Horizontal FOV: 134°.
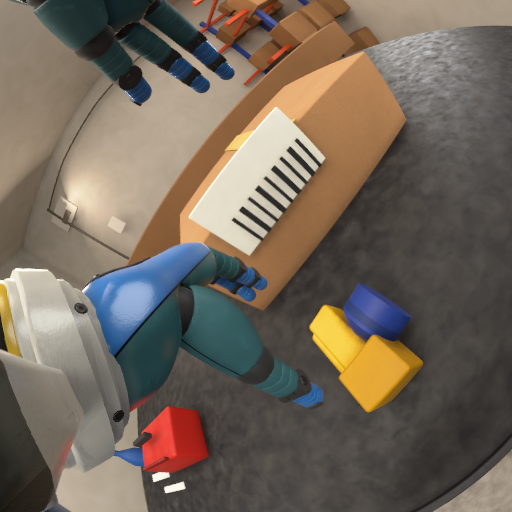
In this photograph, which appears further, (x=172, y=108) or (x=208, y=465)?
(x=172, y=108)

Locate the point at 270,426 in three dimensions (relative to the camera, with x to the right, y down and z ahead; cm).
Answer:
(3.4, 39.4, 39.8)

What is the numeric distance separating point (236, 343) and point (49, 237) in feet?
14.68

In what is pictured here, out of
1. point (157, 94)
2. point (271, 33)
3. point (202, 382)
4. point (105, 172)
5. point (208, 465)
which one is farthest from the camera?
point (105, 172)

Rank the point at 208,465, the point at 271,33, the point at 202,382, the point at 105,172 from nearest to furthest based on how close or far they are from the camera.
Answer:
the point at 208,465 < the point at 202,382 < the point at 271,33 < the point at 105,172

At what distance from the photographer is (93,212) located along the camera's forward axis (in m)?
2.84

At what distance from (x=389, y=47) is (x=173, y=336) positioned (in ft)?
6.12

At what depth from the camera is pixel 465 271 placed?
257 millimetres

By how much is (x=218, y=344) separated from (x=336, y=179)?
535mm

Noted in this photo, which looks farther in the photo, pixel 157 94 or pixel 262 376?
pixel 157 94

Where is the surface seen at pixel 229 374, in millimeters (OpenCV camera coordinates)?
(-12, 54, 90)

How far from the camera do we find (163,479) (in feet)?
1.67

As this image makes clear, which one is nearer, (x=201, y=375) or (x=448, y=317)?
(x=448, y=317)

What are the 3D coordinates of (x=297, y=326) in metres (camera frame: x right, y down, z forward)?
(0.100, 0.171, 0.505)

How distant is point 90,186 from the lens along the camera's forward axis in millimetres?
2652

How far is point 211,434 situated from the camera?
50.3 cm

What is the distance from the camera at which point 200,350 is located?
80 mm

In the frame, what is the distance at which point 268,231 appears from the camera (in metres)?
0.50

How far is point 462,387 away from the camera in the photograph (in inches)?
7.06

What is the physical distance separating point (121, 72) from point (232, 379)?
0.68m

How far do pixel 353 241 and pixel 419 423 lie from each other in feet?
1.38

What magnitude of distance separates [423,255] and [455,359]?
0.21 metres

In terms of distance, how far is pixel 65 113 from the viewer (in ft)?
5.90
